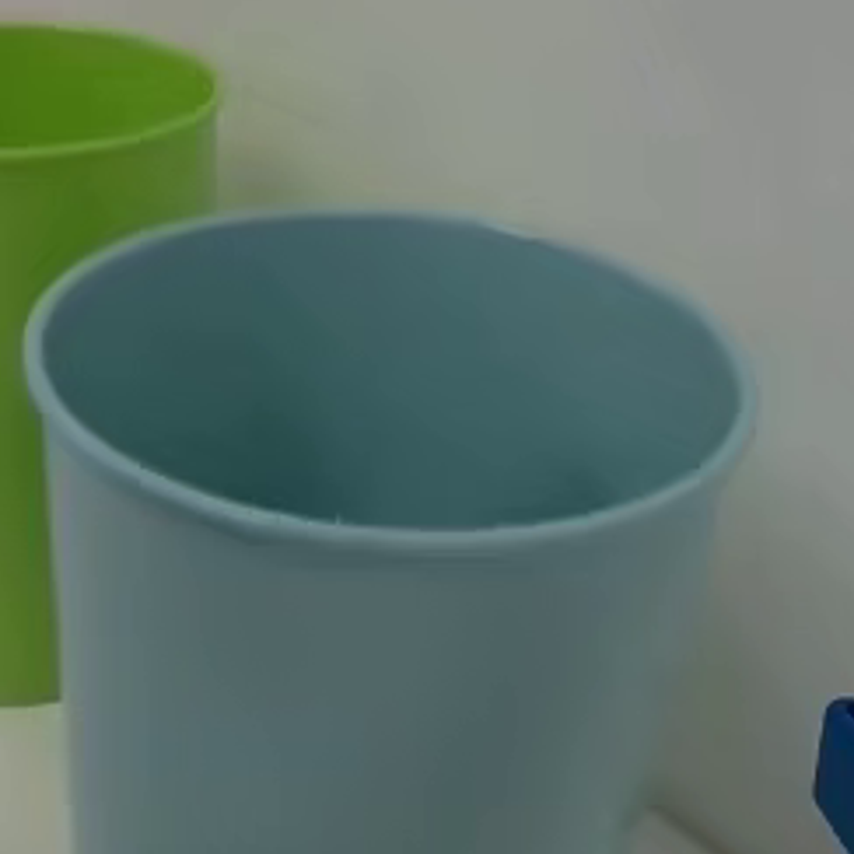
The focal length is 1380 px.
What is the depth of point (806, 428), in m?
0.404
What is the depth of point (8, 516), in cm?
47.9
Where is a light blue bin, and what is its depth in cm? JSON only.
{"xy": [376, 624], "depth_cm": 25.5}
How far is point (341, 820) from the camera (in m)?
0.284
